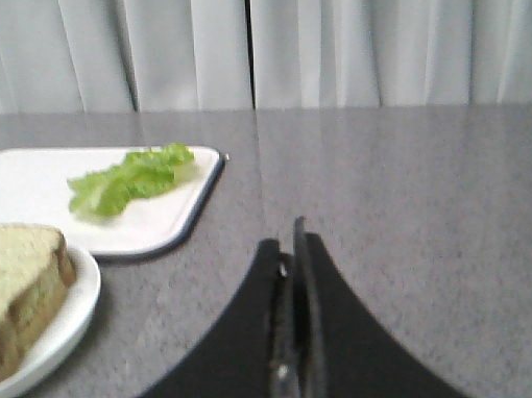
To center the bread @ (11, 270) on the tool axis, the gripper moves 19 centimeters to the left and 14 centimeters down.
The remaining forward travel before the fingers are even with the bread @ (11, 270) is 20 centimeters.
